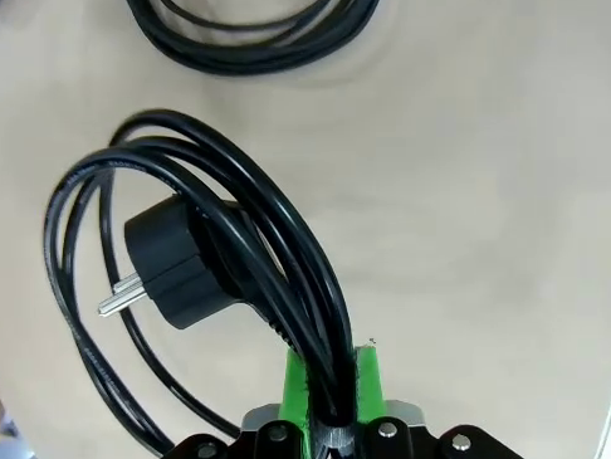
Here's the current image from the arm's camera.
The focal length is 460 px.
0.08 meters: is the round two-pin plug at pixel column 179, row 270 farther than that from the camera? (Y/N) Y.
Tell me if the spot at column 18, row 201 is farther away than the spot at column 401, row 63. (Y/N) Y.
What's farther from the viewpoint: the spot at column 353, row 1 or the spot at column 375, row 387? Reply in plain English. The spot at column 353, row 1 is farther.
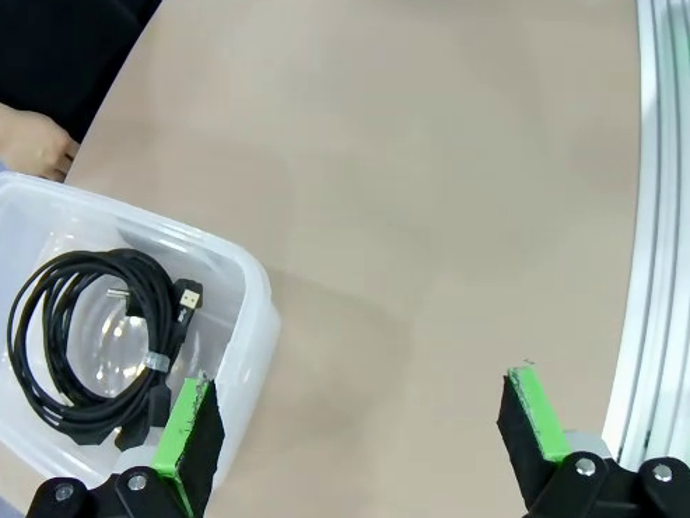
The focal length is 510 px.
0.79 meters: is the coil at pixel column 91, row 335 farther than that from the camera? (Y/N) N.
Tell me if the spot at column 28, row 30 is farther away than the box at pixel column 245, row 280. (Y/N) Y.
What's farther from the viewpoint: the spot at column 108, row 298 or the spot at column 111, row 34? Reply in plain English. The spot at column 111, row 34 is farther.
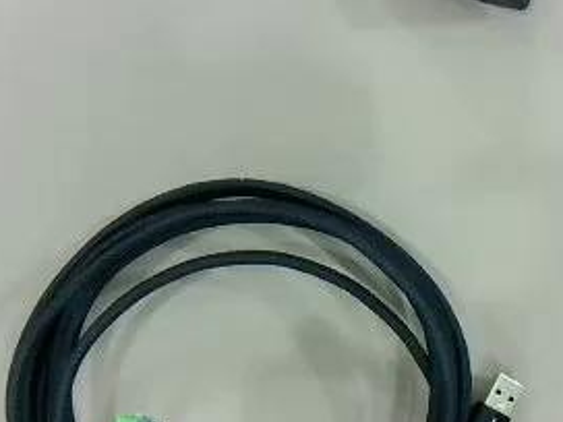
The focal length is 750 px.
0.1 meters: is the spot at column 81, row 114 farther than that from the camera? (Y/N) Y.
